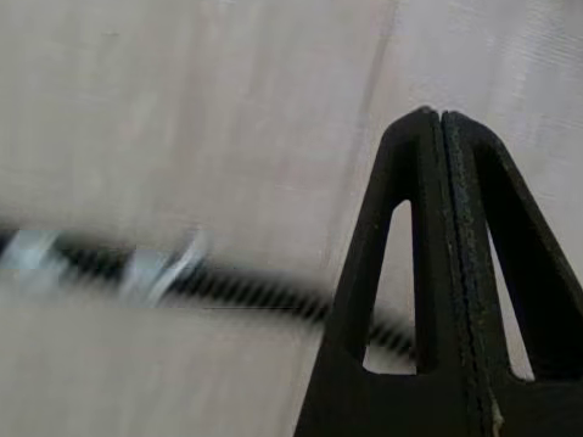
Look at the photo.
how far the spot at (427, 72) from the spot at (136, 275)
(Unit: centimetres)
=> 18.5 centimeters.
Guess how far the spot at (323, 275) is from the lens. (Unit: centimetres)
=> 44.0 centimeters.
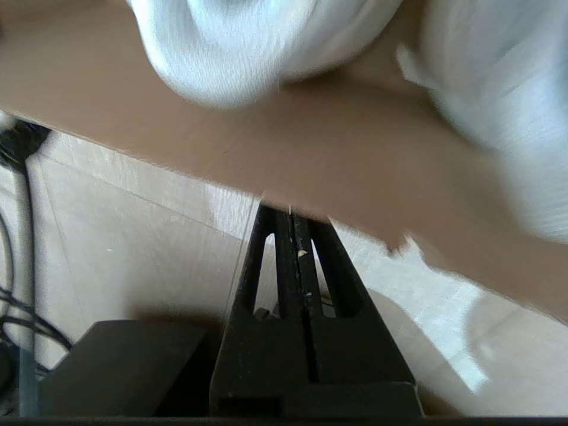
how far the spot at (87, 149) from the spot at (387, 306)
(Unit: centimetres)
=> 28.1 centimeters.
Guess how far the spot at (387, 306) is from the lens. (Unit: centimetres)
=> 31.1 centimeters.
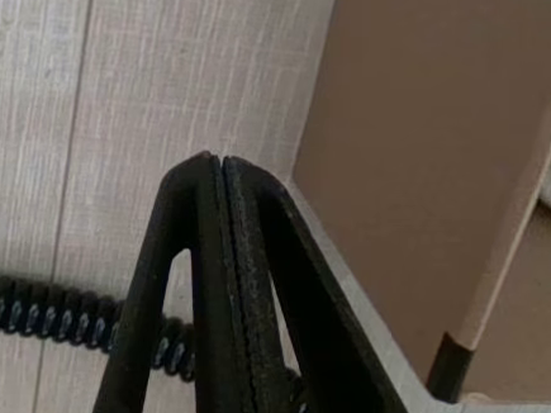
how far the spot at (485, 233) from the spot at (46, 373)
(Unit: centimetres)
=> 19.6 centimeters.
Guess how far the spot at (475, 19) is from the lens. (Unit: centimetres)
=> 20.5 centimeters.
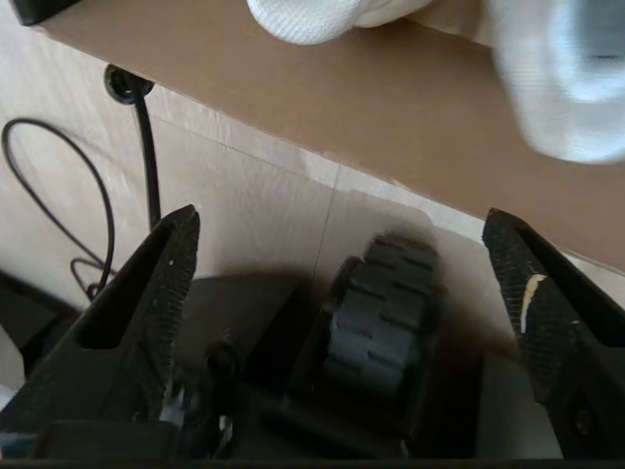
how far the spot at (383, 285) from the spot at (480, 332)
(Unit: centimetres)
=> 15.2 centimeters.
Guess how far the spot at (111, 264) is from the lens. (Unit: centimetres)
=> 64.4 centimeters.
